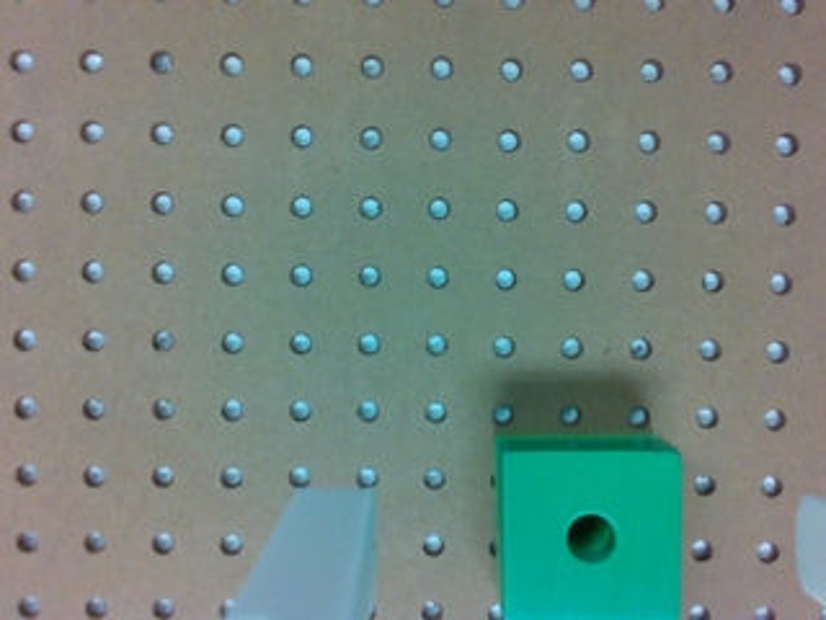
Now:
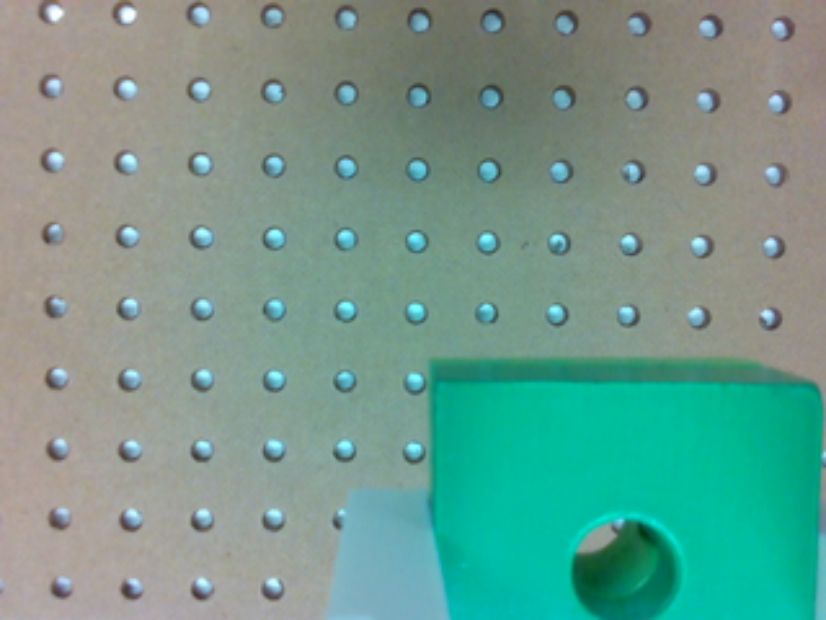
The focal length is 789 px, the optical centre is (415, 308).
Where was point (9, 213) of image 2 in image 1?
[121, 321]
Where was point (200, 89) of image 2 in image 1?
[301, 205]
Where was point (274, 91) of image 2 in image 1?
[371, 207]
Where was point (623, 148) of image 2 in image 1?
[703, 259]
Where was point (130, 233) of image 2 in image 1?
[234, 340]
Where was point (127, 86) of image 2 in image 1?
[233, 202]
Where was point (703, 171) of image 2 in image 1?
[778, 280]
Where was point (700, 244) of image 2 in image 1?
[776, 349]
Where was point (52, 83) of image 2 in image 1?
[162, 200]
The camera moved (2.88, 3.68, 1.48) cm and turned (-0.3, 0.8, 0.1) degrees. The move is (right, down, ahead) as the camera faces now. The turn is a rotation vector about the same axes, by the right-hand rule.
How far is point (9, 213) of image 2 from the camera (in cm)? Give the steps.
Same point in image 1: (121, 321)
Lens distortion: small
Without the rotation = (121, 321) rotated by (0.3, -0.8, -0.1) degrees = (108, 317)
Parallax in y = 317 - 213 = 104 px
Pixels from centre = 317 - 308 = 9 px
Depth = (focal length * move down - pixels from centre * move ahead) / parallax = (789 * 3.68 - 9 * 1.48) / 104 = (2903.52 - 13.32) / 104 = 2890.2 / 104 = 27.8 cm
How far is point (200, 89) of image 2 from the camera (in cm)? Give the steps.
Same point in image 1: (301, 205)
Lens distortion: small
Without the rotation = (301, 205) rotated by (0.3, -0.8, -0.1) degrees = (289, 201)
Parallax in y = 201 - 89 = 112 px
Pixels from centre = 201 - 308 = -107 px
Depth = (focal length * move down - pixels from centre * move ahead) / parallax = (789 * 3.68 - (-107) * 1.48) / 112 = (2903.52 - (-158.36)) / 112 = 3061.88 / 112 = 27.3 cm
